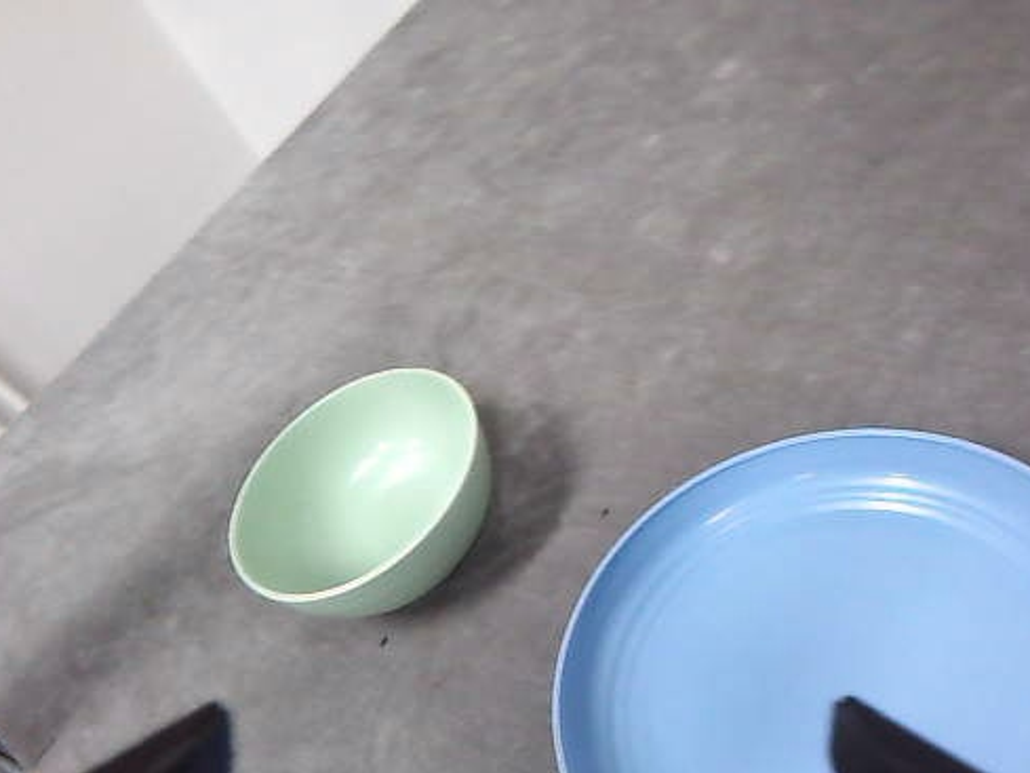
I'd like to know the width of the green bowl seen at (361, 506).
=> I'd say 13.4 cm.
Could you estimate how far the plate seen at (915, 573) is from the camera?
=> Estimated at 35.6 cm.
